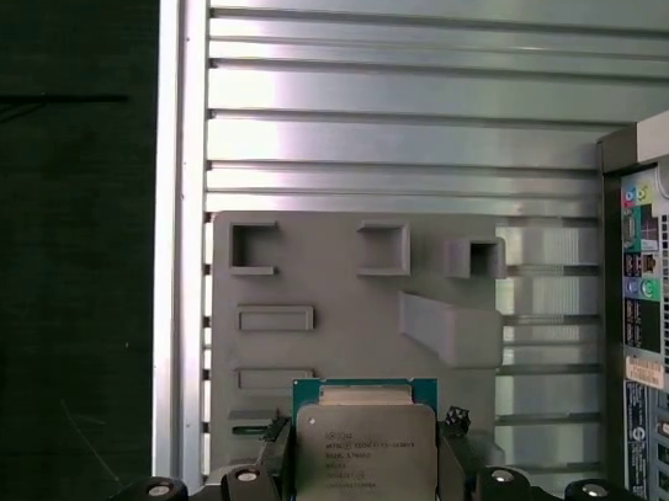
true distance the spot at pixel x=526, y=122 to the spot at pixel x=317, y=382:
32.6 cm.
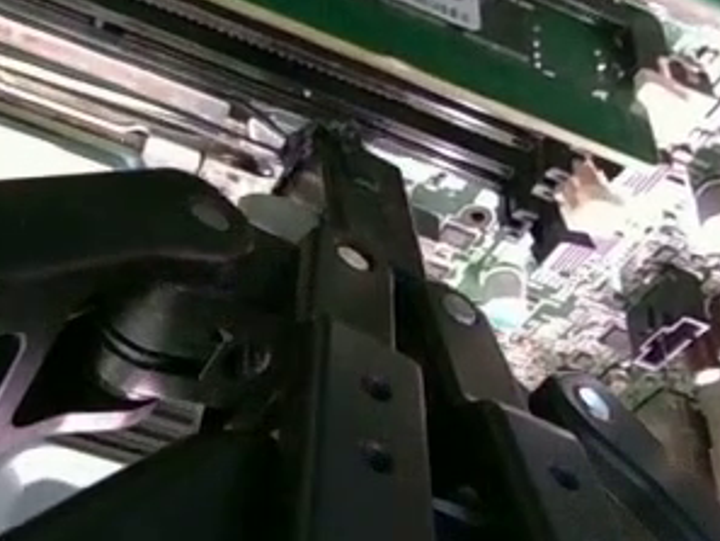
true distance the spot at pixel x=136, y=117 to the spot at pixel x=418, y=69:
6.4 cm.
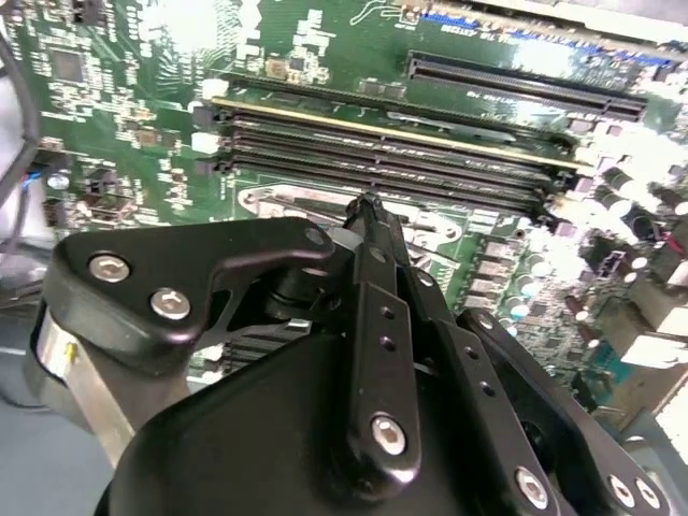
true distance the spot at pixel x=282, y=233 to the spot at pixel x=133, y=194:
12.3 cm.
